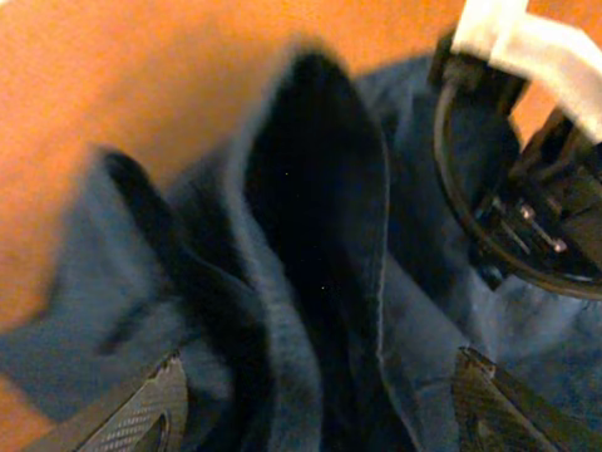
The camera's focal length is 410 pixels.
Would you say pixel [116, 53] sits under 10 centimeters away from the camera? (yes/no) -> no
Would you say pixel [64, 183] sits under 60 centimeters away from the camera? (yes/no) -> yes
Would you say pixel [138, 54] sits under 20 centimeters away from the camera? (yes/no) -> no
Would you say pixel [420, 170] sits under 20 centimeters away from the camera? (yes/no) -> no
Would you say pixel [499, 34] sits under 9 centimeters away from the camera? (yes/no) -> no
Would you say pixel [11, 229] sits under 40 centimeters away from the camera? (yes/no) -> yes
